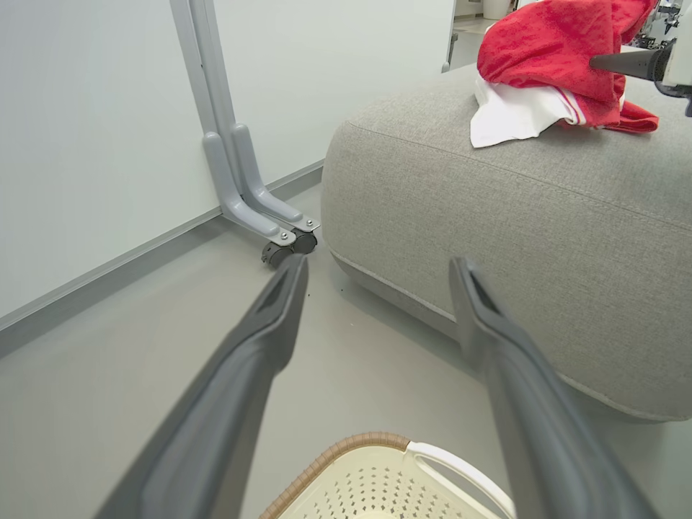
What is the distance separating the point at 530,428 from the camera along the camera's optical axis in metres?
0.063

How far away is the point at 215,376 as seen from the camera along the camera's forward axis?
0.229ft

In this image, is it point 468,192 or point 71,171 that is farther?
point 71,171

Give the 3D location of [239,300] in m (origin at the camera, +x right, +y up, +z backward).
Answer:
(-0.197, -0.076, -0.674)

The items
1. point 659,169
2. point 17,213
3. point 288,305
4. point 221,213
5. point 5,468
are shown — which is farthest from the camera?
point 221,213

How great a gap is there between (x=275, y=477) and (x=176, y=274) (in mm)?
451

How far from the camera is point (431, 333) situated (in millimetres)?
609

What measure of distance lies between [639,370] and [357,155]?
41.0cm

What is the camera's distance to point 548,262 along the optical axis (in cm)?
35.2

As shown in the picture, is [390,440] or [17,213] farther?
[17,213]

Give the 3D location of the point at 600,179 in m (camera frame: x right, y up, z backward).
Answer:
(0.252, 0.080, -0.328)

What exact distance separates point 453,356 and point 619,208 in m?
0.341

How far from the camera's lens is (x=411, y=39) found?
42.74 inches

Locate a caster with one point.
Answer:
[281,249]

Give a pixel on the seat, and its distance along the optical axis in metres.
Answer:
(554, 215), 0.340 metres

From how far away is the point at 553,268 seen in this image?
351mm

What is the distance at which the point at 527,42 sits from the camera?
14.16 inches

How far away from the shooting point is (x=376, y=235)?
1.644ft

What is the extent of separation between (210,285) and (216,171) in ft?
0.771
